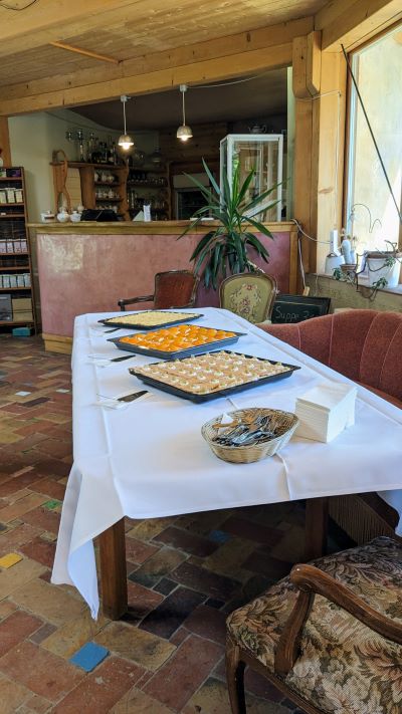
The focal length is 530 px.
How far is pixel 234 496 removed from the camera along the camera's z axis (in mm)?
1164

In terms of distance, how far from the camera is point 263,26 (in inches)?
174

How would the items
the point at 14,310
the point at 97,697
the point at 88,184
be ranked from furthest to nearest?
the point at 88,184 > the point at 14,310 > the point at 97,697

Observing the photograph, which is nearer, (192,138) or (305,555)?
(305,555)

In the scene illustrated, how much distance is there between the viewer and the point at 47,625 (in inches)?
67.4

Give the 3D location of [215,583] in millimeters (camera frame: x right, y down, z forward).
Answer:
(52, 806, 1890)

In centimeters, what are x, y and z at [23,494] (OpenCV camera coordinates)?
(-86, 66, 257)

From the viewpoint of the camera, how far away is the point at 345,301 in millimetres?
3891

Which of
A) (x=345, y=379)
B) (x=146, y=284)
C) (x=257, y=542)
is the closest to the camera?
(x=345, y=379)

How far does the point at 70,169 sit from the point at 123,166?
1.11 meters

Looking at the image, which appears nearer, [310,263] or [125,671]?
[125,671]

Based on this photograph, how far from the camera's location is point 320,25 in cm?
407

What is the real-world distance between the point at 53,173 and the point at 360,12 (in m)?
5.07

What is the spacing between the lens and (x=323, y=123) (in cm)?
423

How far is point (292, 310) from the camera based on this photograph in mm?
4031

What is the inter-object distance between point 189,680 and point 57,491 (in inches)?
51.8

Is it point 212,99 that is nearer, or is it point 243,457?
point 243,457

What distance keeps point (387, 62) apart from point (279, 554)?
3461mm

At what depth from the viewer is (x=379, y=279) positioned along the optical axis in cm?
325

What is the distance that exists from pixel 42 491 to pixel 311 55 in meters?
3.72

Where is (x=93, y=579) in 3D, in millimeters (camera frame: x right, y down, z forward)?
(-256, 534, 1273)

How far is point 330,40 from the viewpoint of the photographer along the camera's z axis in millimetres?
3918

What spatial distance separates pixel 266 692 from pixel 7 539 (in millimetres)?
1244
